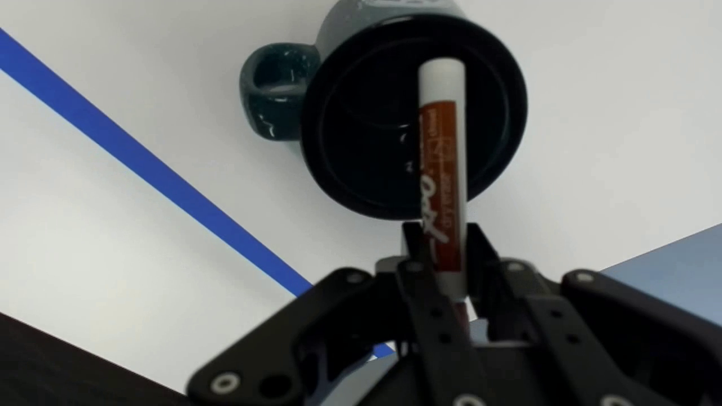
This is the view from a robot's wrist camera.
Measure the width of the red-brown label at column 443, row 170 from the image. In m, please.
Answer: Approximately 0.014 meters
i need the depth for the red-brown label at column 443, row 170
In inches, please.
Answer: Approximately 6.0 inches
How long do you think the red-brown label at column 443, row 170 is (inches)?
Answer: Approximately 2.5 inches
